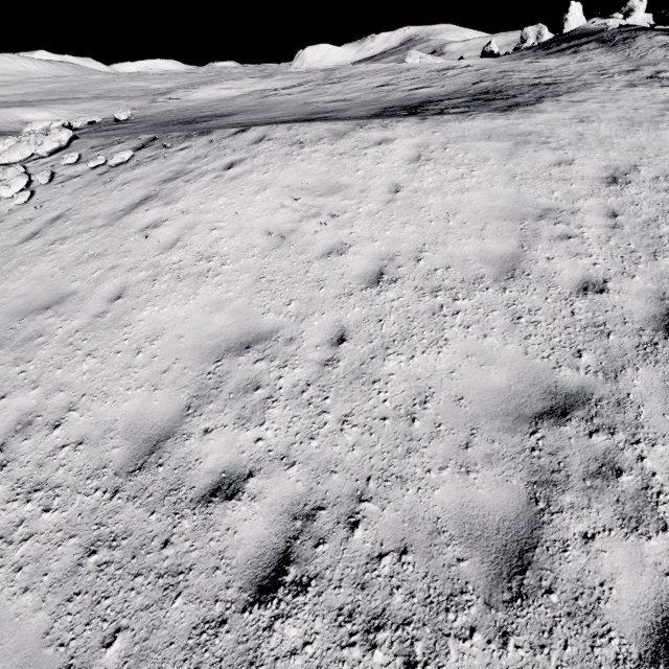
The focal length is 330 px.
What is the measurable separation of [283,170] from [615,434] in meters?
7.79

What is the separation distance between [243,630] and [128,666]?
100cm

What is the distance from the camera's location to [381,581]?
9.91ft

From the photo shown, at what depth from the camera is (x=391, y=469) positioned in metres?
3.66

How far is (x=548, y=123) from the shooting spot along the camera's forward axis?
31.1 ft

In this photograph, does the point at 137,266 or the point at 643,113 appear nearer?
the point at 137,266

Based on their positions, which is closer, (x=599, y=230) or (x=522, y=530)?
(x=522, y=530)

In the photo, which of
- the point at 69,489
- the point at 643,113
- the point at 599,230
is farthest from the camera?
the point at 643,113

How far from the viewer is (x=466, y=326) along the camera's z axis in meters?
4.78

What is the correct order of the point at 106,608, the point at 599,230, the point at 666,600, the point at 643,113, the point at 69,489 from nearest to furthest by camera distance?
the point at 666,600 < the point at 106,608 < the point at 69,489 < the point at 599,230 < the point at 643,113

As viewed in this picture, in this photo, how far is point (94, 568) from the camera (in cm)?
338

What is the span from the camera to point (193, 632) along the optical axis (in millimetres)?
2947

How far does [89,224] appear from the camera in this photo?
7.68 metres

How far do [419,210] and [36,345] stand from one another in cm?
726

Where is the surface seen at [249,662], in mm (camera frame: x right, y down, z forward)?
(-707, 2719, 2775)

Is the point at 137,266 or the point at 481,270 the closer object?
the point at 481,270

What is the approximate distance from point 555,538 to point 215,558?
10.6 feet

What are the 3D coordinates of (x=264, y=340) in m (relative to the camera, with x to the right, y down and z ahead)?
(-1.03, 0.09, 4.97)

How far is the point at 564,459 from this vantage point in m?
3.51

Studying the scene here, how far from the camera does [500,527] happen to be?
3180 millimetres

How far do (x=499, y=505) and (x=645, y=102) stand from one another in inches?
610

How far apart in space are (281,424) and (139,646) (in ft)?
7.48

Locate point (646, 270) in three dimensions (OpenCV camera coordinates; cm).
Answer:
(496, -102, 531)
